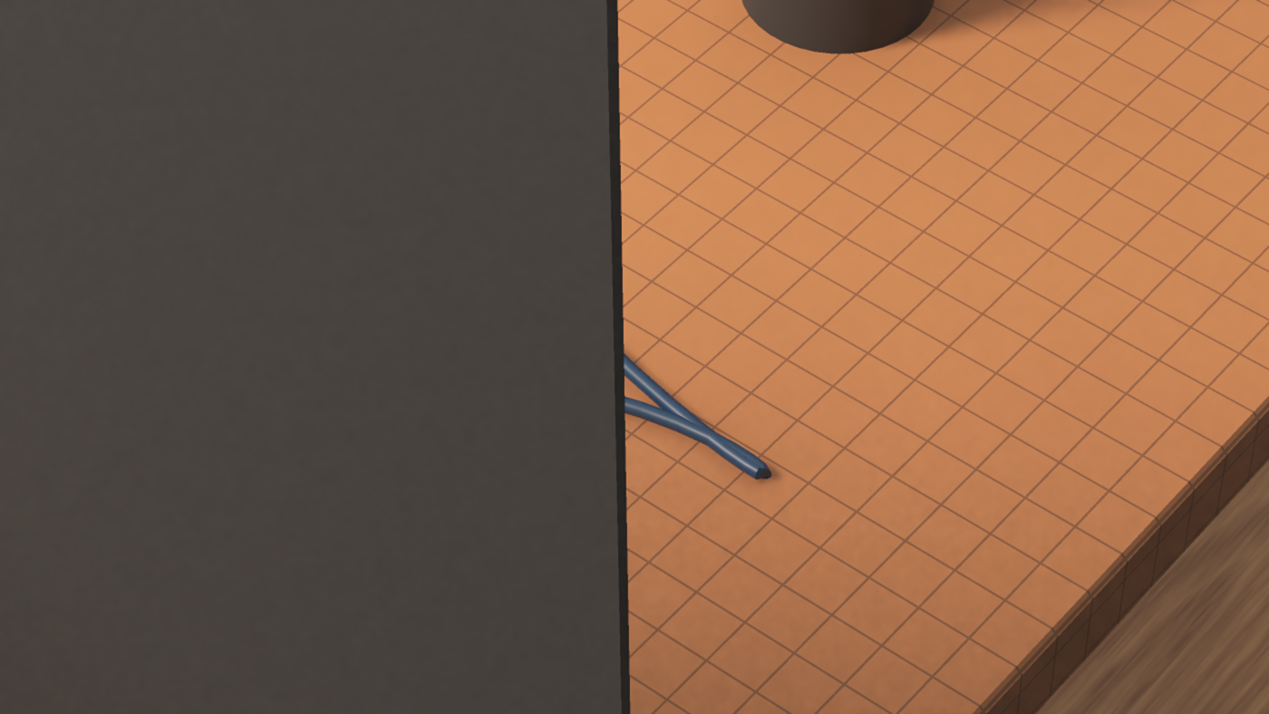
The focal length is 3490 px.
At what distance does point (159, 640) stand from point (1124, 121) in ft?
1.36

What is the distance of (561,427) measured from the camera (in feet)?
2.08

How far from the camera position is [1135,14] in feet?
3.47

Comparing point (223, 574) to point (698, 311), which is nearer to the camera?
point (223, 574)

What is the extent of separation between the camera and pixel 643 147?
101.9 centimetres

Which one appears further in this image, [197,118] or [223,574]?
[223,574]

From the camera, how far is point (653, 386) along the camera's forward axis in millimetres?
949

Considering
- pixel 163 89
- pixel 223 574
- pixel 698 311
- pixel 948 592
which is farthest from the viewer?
pixel 698 311

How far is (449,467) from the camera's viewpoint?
651mm

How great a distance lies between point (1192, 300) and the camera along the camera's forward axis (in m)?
0.97

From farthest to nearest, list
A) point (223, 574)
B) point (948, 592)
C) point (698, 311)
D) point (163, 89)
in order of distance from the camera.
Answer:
point (698, 311) > point (948, 592) > point (223, 574) > point (163, 89)

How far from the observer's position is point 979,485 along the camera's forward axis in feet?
3.05

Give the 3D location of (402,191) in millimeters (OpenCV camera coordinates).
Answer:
(-40, -28, 599)

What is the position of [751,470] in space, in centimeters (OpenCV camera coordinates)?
(3.1, 3.0, 92.9)

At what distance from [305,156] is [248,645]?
144mm

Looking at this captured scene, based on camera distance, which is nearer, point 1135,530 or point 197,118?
point 197,118

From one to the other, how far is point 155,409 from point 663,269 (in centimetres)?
34.5

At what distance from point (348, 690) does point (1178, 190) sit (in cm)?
38.3

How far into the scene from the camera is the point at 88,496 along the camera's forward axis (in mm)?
681

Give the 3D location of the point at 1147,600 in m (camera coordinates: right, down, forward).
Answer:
(0.266, 0.126, 1.809)

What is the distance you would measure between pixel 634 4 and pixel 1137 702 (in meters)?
0.80

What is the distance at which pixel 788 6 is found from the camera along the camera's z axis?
3.407ft

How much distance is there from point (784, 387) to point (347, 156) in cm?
37.2
